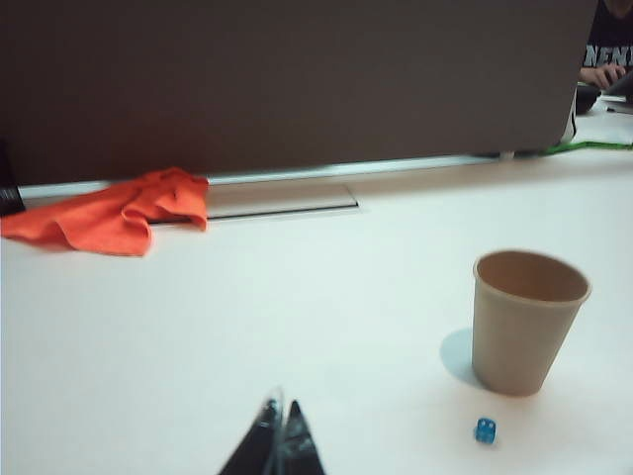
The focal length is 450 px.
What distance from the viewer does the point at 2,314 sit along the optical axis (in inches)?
16.90

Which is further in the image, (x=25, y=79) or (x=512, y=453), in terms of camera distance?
(x=25, y=79)

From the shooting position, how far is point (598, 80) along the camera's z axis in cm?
141.0

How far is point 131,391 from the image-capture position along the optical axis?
34.4cm

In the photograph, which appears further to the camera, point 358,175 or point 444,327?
point 358,175

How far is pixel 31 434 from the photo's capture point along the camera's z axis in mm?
308

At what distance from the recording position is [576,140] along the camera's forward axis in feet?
3.10

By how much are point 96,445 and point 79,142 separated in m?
0.49

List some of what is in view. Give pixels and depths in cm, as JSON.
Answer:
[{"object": "paper cup", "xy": [526, 319], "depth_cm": 29.6}]

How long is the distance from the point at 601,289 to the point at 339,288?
0.27 metres

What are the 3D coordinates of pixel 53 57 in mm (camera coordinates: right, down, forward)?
(-355, -237, 589)

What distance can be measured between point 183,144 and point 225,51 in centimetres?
14.9

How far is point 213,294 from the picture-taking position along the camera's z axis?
45.7 centimetres

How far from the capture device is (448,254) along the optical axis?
1.734ft

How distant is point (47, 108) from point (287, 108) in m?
0.33

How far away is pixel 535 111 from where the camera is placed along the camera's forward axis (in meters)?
0.78

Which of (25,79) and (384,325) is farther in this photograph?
(25,79)

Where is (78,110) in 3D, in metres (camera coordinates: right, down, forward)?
(-0.342, -0.178, 0.627)
